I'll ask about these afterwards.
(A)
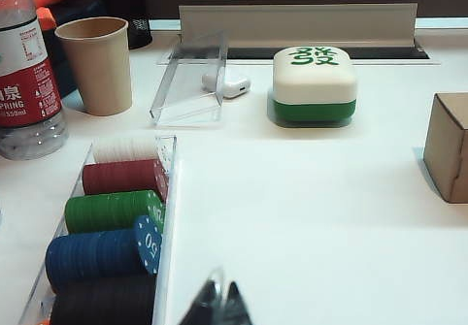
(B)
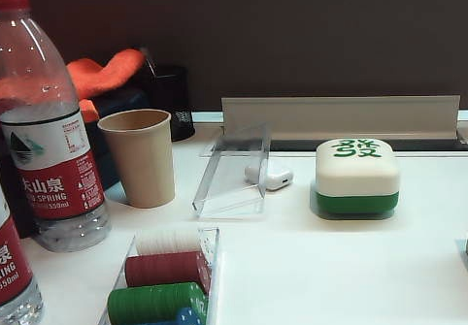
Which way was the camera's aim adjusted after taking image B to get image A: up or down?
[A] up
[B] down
B

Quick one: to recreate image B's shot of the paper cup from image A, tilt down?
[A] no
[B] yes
A

